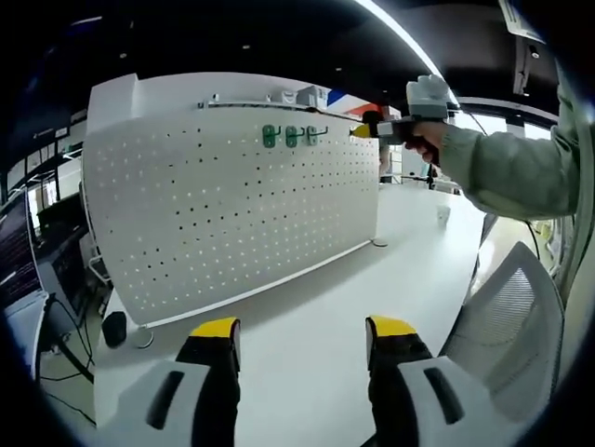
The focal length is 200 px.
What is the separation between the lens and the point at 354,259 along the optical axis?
20.84 inches

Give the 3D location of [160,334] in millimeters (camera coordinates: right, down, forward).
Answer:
(-267, 203, 261)

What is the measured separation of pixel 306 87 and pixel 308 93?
651 millimetres

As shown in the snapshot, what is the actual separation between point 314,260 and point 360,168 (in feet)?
0.915

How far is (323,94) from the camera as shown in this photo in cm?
259.5

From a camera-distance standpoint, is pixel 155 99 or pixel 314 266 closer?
pixel 314 266

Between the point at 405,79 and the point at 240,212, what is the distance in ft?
14.780

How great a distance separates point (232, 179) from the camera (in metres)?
0.320

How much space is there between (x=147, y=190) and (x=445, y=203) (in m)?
1.574

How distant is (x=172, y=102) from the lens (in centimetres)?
184.5

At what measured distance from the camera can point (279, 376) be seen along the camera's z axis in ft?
0.714

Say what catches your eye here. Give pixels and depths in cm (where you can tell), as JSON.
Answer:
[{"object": "white perforated mounting plate", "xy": [232, 205], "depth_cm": 33.2}, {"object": "white mesh chair", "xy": [511, 317]}, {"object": "white table", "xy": [316, 372], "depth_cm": 22.2}]

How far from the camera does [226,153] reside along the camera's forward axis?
0.300 meters

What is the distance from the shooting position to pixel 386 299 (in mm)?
360

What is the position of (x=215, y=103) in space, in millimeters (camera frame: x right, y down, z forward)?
(-982, -1417, 1775)

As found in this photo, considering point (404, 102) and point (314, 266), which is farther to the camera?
point (404, 102)

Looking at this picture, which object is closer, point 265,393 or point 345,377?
point 265,393

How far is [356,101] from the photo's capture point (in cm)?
385.4
